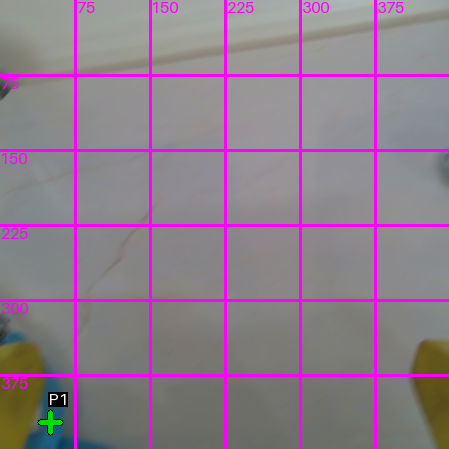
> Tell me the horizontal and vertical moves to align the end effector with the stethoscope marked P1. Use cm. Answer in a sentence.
Aiming the tool tip at the stethoscope marked P1 without moving forward requires 7.0 cm to the left and 6.3 cm down.
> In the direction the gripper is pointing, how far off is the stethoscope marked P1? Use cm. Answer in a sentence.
The approach-axis offset between the TCP and the stethoscope marked P1 is 2.7 cm.
